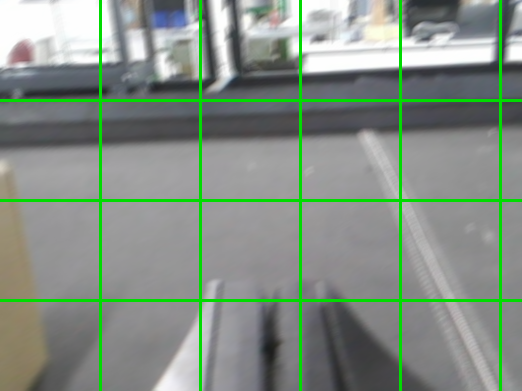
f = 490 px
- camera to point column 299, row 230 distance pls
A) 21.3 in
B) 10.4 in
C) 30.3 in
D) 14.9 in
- A
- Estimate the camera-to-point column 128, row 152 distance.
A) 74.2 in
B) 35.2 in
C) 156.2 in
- B
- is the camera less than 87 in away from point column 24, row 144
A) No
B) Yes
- B
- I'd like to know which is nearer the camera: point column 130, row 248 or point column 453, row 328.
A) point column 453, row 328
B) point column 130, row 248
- A
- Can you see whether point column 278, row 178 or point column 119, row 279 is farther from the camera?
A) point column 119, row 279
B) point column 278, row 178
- B
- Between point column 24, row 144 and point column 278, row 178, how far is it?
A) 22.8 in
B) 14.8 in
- A
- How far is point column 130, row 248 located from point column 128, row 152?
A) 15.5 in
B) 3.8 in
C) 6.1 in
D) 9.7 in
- A
